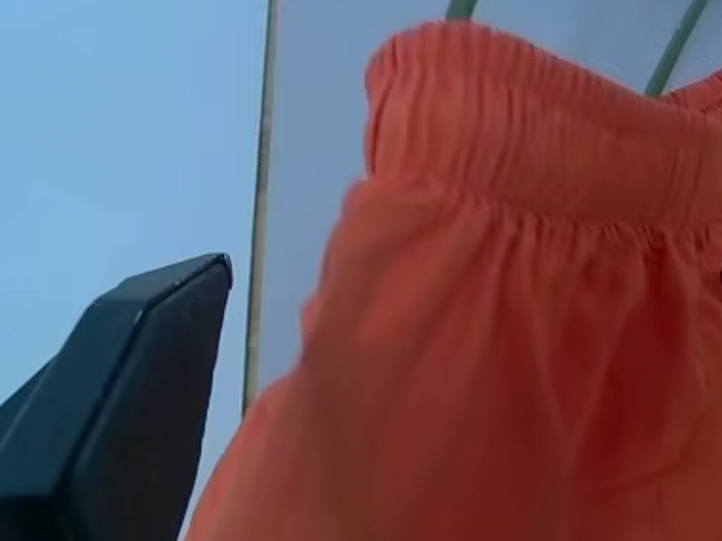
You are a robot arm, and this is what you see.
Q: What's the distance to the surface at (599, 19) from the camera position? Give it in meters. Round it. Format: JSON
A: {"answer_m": 0.31}
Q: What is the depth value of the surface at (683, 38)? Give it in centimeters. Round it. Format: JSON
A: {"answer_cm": 30}
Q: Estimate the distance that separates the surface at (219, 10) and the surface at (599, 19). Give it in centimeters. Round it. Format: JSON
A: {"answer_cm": 21}
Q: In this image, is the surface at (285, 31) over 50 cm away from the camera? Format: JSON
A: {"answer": false}
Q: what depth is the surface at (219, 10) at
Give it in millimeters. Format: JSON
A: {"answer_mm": 415}
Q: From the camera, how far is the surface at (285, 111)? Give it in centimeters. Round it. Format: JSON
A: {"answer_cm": 37}
